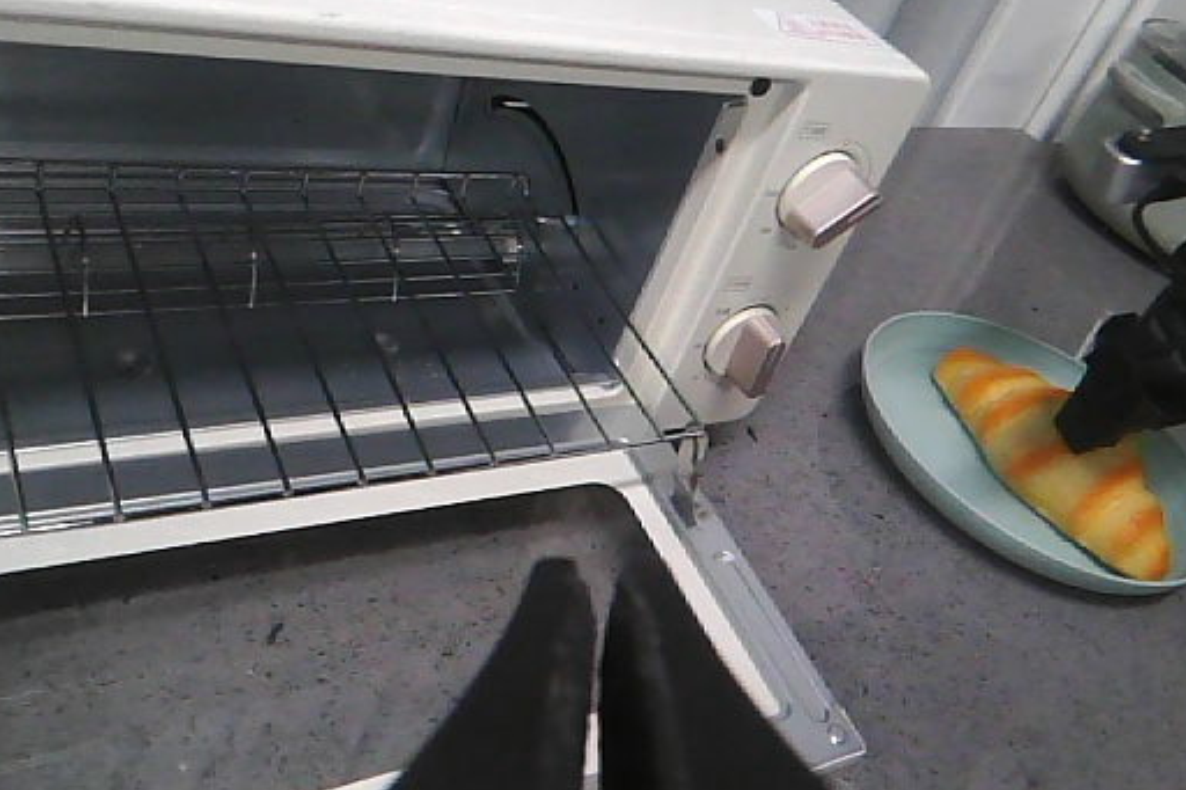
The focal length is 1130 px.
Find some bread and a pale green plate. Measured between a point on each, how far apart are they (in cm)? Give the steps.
Bread: pixel (1096, 496), depth ≈ 54.0 cm
Pale green plate: pixel (916, 422), depth ≈ 58.2 cm
Difference in the image plane ≈ 7.9 cm
Depth difference = 58.2 − 54.0 = 4.2 cm
Distance = √(difference in the image plane² + depth difference²) = √(7.9² + 4.2²) = 8.9 cm
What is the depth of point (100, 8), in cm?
26.0
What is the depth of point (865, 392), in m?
0.565
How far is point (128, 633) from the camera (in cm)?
35.6
